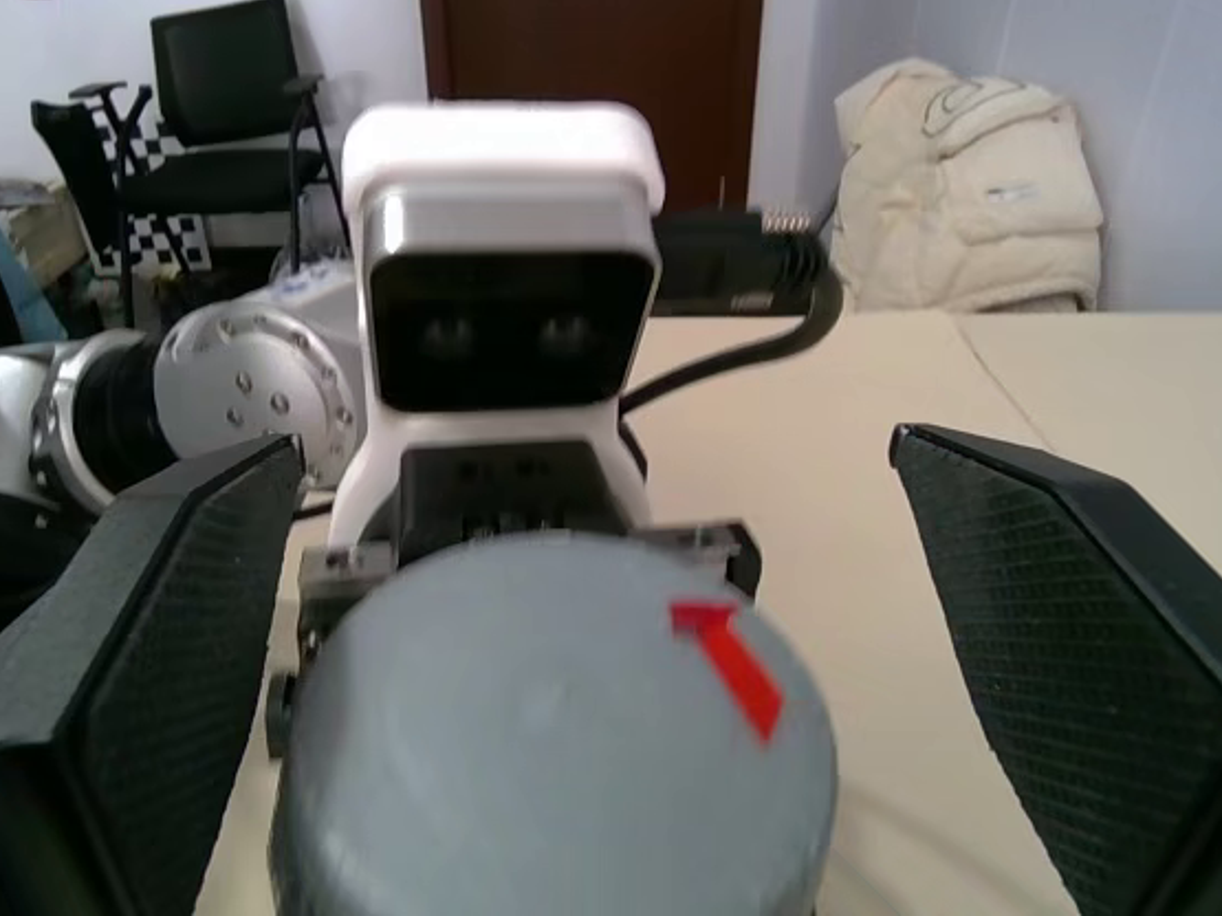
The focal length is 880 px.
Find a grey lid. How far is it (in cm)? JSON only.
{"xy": [511, 749], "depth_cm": 7.1}
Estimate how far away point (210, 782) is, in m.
0.07
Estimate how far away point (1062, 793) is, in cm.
7.3
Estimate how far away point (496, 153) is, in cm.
12.3
